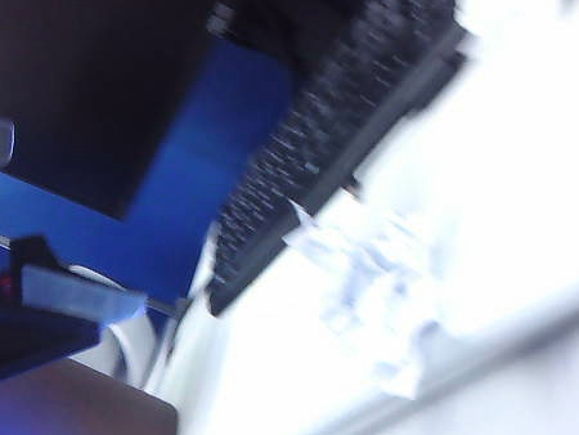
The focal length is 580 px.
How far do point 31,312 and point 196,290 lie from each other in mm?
546

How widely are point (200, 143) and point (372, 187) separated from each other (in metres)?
0.435

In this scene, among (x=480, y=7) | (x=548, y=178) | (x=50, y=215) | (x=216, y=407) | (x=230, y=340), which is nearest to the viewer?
(x=548, y=178)

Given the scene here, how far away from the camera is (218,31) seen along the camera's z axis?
20.13 inches

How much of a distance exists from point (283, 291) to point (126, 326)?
1.305ft

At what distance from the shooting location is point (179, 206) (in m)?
0.888

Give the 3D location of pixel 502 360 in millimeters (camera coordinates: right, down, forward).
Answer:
(107, 72, 299)

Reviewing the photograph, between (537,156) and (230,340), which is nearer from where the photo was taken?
(537,156)

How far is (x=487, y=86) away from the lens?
12.89 inches

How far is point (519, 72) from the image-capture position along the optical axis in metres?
0.305

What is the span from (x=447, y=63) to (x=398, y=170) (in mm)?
71

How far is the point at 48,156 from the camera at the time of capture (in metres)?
0.633

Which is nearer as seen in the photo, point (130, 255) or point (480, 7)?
point (480, 7)

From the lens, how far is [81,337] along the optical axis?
9.90 inches

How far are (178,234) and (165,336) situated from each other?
168 millimetres

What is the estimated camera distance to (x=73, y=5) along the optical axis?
0.501m

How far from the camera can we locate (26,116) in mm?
594

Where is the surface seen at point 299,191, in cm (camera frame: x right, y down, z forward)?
(0.8, -2.2, 48.7)

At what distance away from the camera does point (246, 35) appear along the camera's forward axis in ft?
1.884

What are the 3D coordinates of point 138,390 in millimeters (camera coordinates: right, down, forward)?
(-155, 177, 589)

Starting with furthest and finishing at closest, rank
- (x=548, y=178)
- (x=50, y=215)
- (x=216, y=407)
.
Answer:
(x=50, y=215)
(x=216, y=407)
(x=548, y=178)

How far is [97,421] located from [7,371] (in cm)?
30.6

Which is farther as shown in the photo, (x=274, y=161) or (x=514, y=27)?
(x=274, y=161)
